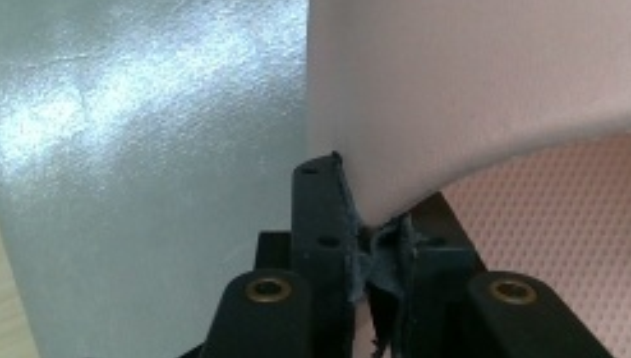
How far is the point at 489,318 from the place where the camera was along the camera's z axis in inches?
2.80

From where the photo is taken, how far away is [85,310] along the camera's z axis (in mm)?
254

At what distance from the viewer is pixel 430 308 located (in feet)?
0.27

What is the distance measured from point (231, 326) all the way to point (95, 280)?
8.34 inches

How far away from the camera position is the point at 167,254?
0.843 feet

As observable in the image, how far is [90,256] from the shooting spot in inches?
10.21

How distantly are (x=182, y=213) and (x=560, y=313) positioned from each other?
0.687ft

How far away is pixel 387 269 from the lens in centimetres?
8.9

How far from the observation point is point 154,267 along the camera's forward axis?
256 millimetres

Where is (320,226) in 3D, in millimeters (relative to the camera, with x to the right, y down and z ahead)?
(1, 7, 87)

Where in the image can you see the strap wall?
(588, 11)

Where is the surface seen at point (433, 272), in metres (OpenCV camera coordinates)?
(0.017, 0.014, 0.082)

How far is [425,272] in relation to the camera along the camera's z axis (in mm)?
82
